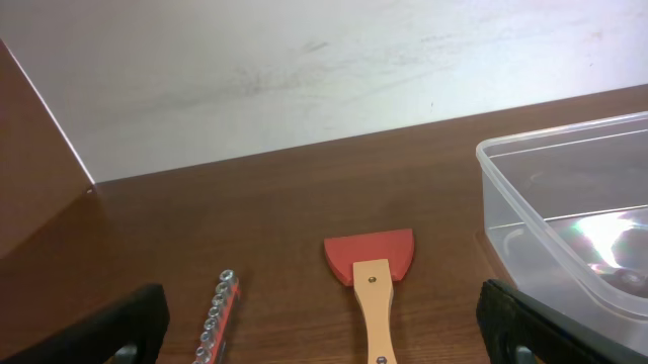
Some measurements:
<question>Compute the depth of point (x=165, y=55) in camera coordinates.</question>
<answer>56.8 centimeters</answer>
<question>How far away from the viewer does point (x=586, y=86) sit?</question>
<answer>56.9 centimeters</answer>
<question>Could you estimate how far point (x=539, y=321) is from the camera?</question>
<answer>6.9 centimeters</answer>
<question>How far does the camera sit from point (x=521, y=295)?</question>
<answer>7.9 centimeters</answer>
